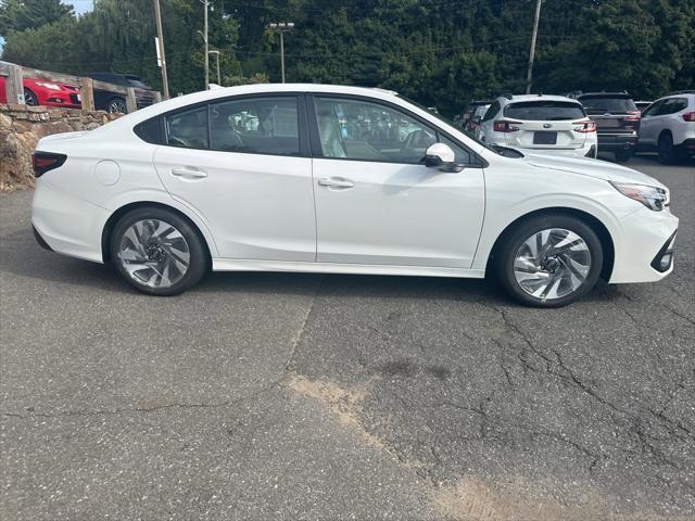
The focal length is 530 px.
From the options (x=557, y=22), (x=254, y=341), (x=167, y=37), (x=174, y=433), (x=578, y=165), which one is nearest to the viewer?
(x=174, y=433)

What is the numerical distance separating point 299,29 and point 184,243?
52629 mm

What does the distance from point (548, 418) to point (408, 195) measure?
1769mm

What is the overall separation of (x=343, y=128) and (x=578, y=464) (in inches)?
104

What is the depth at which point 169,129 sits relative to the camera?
3953mm

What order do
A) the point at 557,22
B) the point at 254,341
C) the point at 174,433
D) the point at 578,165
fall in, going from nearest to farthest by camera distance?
1. the point at 174,433
2. the point at 254,341
3. the point at 578,165
4. the point at 557,22

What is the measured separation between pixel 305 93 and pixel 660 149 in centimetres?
1254

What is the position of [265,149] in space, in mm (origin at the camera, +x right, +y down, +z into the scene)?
(-598, -812, 3867)

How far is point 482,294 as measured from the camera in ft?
13.7

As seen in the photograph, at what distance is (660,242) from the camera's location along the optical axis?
3783 mm

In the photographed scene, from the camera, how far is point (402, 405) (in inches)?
107

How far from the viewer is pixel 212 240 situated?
3965mm

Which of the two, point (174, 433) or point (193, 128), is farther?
point (193, 128)

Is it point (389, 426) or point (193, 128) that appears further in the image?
point (193, 128)

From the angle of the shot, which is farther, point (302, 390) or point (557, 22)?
point (557, 22)

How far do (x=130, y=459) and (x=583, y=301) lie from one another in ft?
10.8

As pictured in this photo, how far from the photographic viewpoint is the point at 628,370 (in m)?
3.06

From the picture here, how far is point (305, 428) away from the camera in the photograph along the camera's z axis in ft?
8.31

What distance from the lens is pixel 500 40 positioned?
4284 cm

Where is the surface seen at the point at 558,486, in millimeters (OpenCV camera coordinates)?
(866, 928, 2172)

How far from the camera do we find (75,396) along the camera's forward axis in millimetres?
2760

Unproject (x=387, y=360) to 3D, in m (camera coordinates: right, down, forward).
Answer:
(0.24, 0.60, 3.16)

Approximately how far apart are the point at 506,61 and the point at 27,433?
143ft
